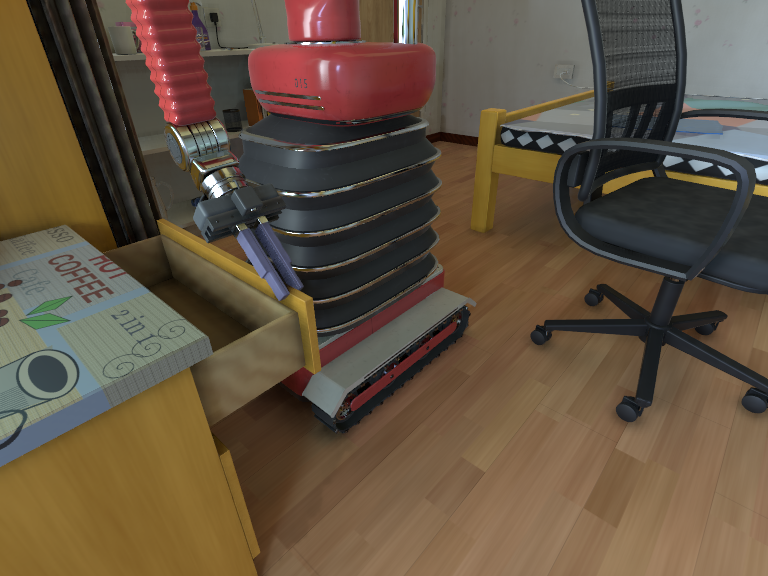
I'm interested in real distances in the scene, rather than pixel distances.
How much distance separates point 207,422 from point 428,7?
3.605m

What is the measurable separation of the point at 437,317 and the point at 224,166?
2.431ft

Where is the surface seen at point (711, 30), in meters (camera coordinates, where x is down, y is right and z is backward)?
(-1.465, 1.863, -2.433)

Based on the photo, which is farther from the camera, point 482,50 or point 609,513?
point 482,50

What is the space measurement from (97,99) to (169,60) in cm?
37.2

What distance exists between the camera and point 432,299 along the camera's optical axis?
1.301 metres

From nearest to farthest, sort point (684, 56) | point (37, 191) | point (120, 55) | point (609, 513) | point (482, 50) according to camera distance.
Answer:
point (37, 191) < point (609, 513) < point (684, 56) < point (120, 55) < point (482, 50)

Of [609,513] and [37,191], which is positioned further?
[609,513]

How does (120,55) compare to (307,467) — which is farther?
(120,55)

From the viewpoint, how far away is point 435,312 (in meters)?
1.240

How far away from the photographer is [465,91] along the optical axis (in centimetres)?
357.5

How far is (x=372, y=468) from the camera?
975mm

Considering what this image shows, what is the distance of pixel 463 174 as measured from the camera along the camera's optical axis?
2.980m

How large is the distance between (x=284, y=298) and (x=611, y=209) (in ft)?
2.758

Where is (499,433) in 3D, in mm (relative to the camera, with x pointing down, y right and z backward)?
(358, 285, -1054)

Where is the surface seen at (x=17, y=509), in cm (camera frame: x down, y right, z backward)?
(22.0, -36.3, -42.4)

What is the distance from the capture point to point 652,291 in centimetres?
160.8

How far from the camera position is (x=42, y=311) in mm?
555

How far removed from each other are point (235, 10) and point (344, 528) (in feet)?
8.115

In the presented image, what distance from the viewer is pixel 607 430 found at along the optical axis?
105.5cm

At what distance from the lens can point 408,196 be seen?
1.038m

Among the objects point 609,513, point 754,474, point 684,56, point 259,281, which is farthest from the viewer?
point 684,56

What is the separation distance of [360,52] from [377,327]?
0.664 meters
